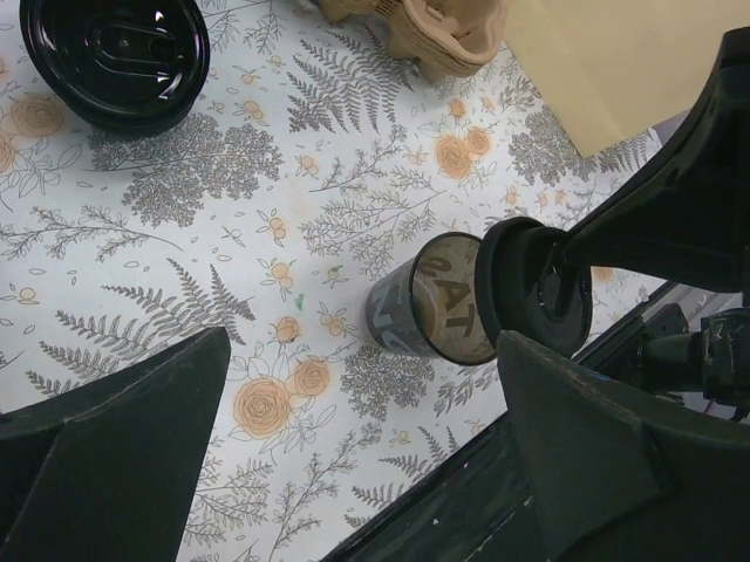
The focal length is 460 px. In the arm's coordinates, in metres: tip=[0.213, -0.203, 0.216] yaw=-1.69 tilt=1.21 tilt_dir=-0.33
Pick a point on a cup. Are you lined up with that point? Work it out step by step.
Cup: at (420, 309)
Going straight down, the gripper lands at: (229, 378)
Offset right in the image ≈ 0.091 m
Offset up in the image ≈ 0.039 m
Image right, in the arm's axes = (cos(yaw), sin(yaw)) = (cos(-1.69), sin(-1.69)) = (-0.119, -0.993)
Image up, in the arm's axes = (-sin(yaw), cos(yaw)) = (0.993, -0.119)
Move = offset right · image right + offset up · image up = 0.091 · (-0.119, -0.993) + 0.039 · (0.993, -0.119) = (0.028, -0.095) m
Goal = tip + move = (0.213, -0.203) + (0.028, -0.095) = (0.241, -0.298) m
Length of the move = √(0.028² + (-0.095)²) = 0.099 m
Lined up (within 0.02 m)? 0.099 ≥ 0.02, so no
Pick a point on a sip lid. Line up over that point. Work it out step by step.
Sip lid: at (125, 61)
Going straight down, the gripper lands at: (229, 378)
Offset right in the image ≈ -0.089 m
Offset up in the image ≈ 0.168 m
Image right, in the arm's axes = (cos(yaw), sin(yaw)) = (cos(-1.69), sin(-1.69)) = (-0.119, -0.993)
Image up, in the arm's axes = (-sin(yaw), cos(yaw)) = (0.993, -0.119)
Move = offset right · image right + offset up · image up = -0.089 · (-0.119, -0.993) + 0.168 · (0.993, -0.119) = (0.177, 0.068) m
Goal = tip + move = (0.213, -0.203) + (0.177, 0.068) = (0.390, -0.135) m
Length of the move = √(0.177² + 0.068²) = 0.190 m
Lined up to begin with (within 0.02 m)? 0.190 ≥ 0.02, so no
